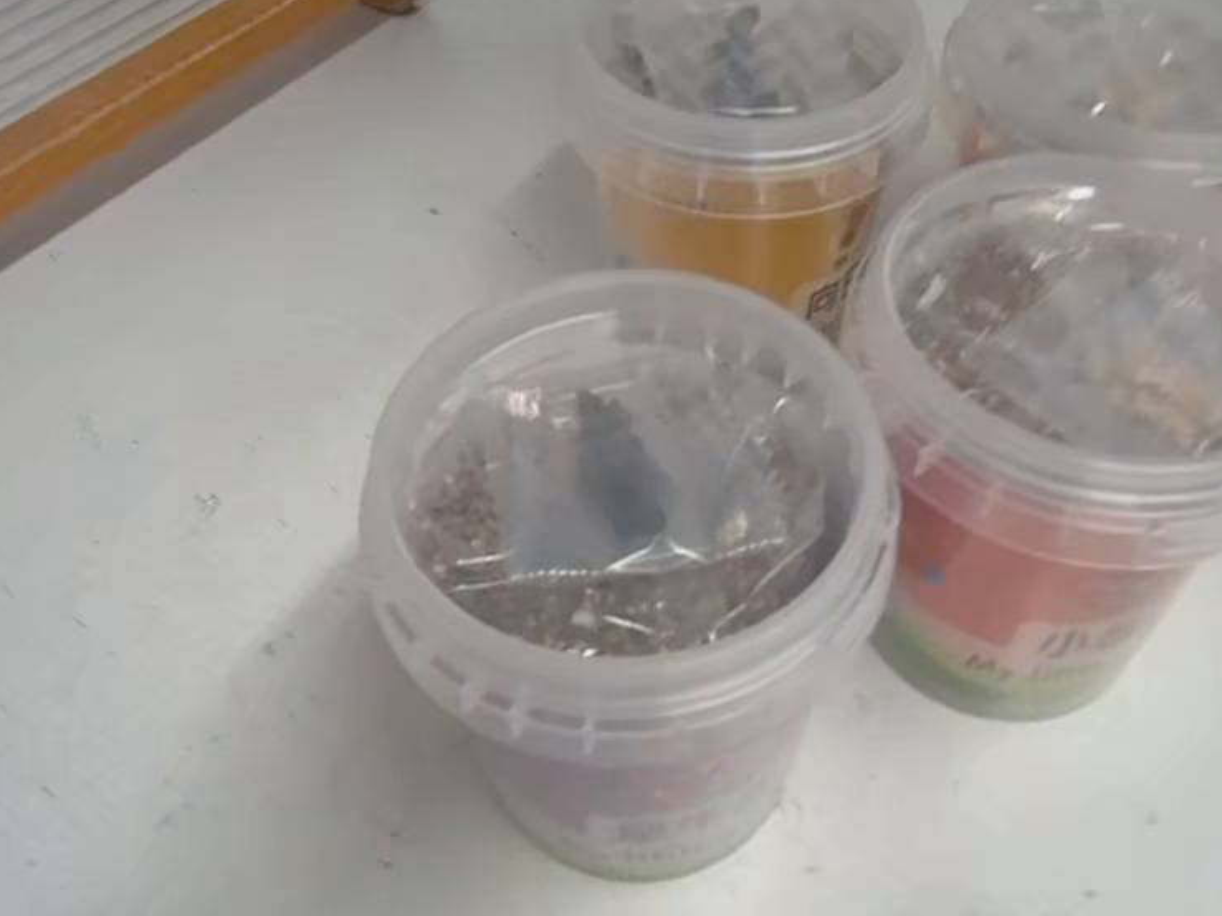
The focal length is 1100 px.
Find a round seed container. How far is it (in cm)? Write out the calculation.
Location: (753, 76)
Endpoints: (569, 49), (891, 160)
Apparent size = sqrt((891 - 569)**2 + (160 - 49)**2) = 341 px
Physical size ~ 6.2 cm
Distance from the camera = focal length * physical size / apparent size = 1100 * 6.2 / 341 = 20.0 cm
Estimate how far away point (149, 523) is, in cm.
21.8
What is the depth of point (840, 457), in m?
0.144
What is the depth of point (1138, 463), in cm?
14.3
